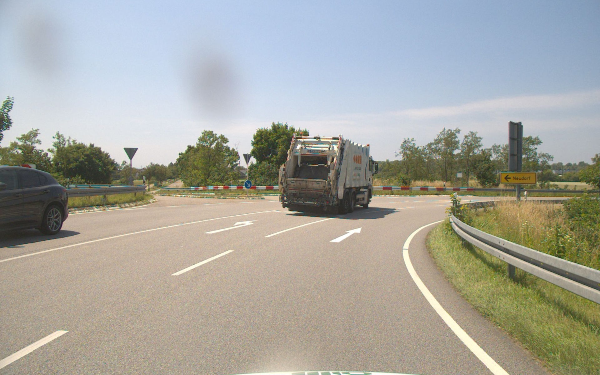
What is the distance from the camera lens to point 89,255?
389 inches

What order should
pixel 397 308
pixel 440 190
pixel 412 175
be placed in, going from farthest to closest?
1. pixel 412 175
2. pixel 440 190
3. pixel 397 308

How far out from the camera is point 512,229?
46.7 ft

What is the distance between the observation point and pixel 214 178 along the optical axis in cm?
6986

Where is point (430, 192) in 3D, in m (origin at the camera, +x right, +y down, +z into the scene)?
(12.42, 0.74, 50.02)

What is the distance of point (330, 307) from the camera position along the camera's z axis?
631 centimetres

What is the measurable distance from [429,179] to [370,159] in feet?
110

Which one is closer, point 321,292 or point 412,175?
point 321,292

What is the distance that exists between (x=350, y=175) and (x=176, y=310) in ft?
64.4

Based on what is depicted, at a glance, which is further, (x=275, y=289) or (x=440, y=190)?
(x=440, y=190)

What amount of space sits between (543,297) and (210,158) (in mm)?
73075

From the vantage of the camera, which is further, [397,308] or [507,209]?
[507,209]

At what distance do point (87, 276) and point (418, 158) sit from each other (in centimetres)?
5470

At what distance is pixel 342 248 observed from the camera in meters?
12.0

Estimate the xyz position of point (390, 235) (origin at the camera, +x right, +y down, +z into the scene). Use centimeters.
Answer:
(259, 148, 1531)

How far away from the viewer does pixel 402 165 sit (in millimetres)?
64768

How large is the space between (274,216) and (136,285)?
13.9 m

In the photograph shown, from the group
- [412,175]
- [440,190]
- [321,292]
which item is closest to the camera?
[321,292]

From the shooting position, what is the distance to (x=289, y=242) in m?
12.9

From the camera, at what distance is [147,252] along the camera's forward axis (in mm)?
10469

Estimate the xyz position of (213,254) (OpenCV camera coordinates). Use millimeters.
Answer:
(-1900, 1384, 10457)

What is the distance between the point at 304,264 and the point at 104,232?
684 cm

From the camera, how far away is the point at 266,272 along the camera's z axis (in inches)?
338
